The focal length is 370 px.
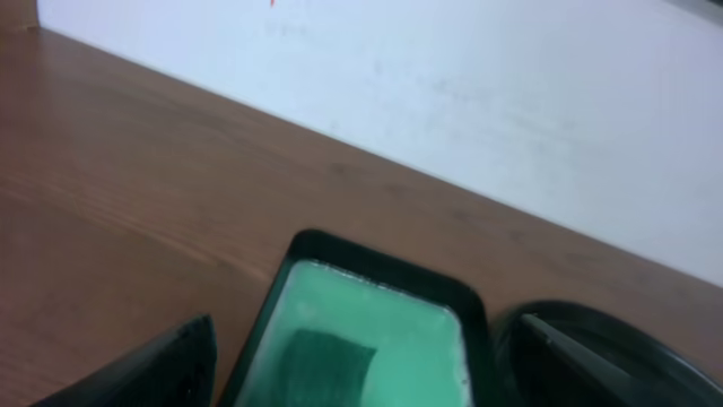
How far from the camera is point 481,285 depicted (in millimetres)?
432

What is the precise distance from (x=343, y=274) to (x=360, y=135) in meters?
0.318

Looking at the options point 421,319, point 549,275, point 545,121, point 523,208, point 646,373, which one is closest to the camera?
point 421,319

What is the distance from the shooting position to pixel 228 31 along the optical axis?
21.91 inches

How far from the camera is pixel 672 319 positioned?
1.724 feet

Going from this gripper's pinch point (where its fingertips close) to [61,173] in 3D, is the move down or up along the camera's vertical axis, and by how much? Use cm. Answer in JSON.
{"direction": "up", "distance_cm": 6.3}

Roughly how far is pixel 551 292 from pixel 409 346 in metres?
0.260

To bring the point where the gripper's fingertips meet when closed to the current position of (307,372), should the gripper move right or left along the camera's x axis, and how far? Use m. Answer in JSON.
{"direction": "left", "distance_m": 0.036}

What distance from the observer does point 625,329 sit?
0.426 metres

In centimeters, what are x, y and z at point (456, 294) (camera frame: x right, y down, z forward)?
(8.9, 8.7, 35.2)

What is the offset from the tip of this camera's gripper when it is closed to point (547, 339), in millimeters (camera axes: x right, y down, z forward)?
(41, -4, -16)

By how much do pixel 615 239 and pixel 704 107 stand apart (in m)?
0.243

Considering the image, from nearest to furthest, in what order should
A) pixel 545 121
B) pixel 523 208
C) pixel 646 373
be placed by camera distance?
pixel 646 373, pixel 545 121, pixel 523 208

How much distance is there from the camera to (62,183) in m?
0.334

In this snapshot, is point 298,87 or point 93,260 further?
point 298,87

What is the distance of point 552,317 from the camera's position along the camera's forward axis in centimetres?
41.2

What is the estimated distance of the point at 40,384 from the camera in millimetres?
209

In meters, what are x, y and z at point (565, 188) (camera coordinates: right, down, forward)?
(0.343, -0.027, 0.621)

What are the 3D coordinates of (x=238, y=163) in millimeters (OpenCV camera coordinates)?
(-158, -51, 462)

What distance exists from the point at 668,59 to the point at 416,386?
57.9 cm

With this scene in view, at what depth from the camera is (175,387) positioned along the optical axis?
3.07 inches

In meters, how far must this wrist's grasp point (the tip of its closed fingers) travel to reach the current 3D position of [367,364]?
0.185

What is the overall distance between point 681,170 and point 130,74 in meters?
0.884

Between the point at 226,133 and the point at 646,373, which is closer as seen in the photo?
the point at 646,373

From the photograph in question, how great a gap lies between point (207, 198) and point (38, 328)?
0.183 m

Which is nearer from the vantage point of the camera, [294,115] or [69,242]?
[69,242]

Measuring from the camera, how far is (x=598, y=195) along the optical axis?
62.2cm
